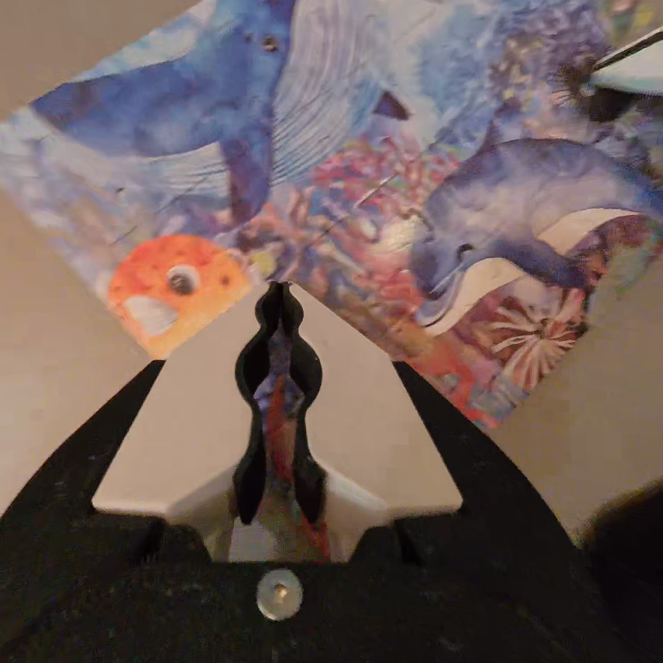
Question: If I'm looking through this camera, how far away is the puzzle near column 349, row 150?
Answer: 6.6 inches

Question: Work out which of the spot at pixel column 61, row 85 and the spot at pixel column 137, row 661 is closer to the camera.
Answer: the spot at pixel column 137, row 661

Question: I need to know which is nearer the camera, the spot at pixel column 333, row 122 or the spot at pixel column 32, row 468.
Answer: the spot at pixel column 32, row 468

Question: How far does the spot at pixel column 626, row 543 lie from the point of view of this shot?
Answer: 7.2 inches

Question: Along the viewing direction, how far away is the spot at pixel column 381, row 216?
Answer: 6.6 inches

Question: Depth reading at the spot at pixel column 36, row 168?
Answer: 5.2 inches

